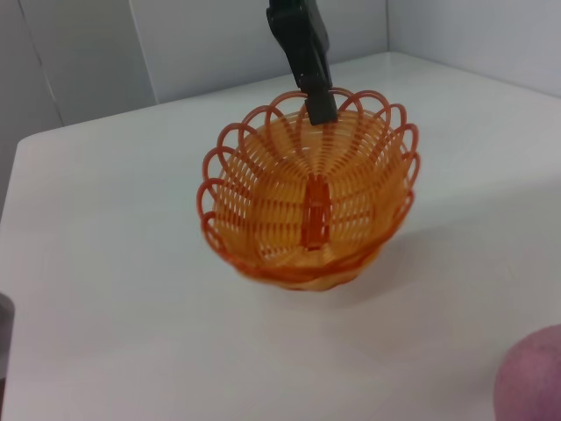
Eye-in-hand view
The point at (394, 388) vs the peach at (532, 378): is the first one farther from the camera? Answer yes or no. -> yes
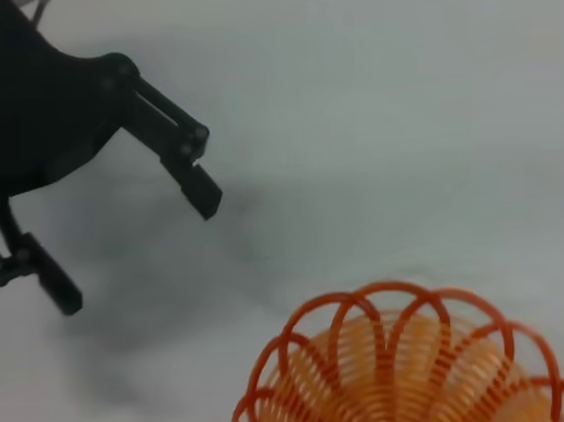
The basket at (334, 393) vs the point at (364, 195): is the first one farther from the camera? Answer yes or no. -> no
